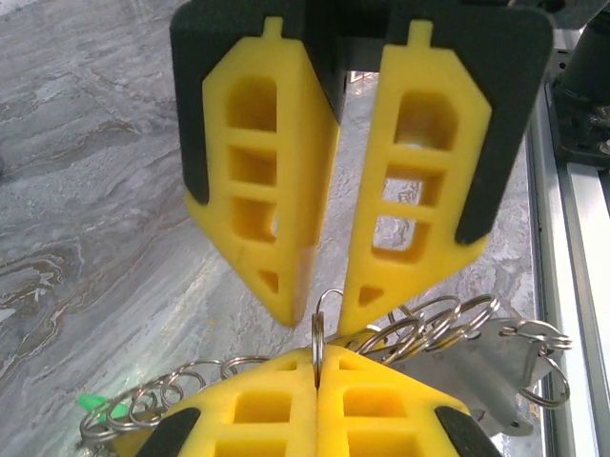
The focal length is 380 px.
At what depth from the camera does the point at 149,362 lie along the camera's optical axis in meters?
0.194

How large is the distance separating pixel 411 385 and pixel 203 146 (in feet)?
0.205

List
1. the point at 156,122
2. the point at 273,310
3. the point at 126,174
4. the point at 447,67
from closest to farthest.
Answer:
the point at 447,67
the point at 273,310
the point at 126,174
the point at 156,122

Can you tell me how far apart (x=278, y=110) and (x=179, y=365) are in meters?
0.166

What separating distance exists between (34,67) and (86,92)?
0.349 ft

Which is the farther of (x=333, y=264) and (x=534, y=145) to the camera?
(x=534, y=145)

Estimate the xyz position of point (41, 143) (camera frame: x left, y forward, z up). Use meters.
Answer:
(0.238, 0.328, 0.076)

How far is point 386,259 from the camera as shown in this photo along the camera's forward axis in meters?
0.078

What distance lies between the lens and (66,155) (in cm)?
31.5

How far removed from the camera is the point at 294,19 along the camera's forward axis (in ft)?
0.215

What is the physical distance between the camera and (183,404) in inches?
2.60

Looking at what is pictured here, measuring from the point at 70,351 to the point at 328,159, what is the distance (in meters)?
0.183

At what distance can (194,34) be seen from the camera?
2.72 inches

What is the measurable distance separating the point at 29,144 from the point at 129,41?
22.1 cm

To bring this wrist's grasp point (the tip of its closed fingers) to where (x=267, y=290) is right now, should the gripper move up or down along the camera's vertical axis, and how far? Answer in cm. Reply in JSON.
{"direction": "up", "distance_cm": 2.1}

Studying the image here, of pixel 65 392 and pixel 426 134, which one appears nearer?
pixel 426 134

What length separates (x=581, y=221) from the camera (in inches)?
9.98

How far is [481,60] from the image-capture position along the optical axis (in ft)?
0.200

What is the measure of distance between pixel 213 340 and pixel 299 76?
0.168 meters

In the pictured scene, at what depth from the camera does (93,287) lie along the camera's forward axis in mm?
226

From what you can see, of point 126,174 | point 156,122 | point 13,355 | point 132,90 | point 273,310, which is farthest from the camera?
point 132,90

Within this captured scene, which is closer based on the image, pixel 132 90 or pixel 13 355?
pixel 13 355

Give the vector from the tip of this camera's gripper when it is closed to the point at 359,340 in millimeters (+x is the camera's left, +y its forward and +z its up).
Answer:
(-14, 22, 1)

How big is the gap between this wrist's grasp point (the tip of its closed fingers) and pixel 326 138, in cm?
6.0

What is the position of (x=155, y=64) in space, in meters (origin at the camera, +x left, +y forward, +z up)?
(0.177, 0.427, 0.190)

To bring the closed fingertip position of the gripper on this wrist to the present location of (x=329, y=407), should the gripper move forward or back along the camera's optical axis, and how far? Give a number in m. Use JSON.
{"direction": "back", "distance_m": 0.029}

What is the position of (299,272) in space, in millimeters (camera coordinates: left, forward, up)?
(2, 88, -10)
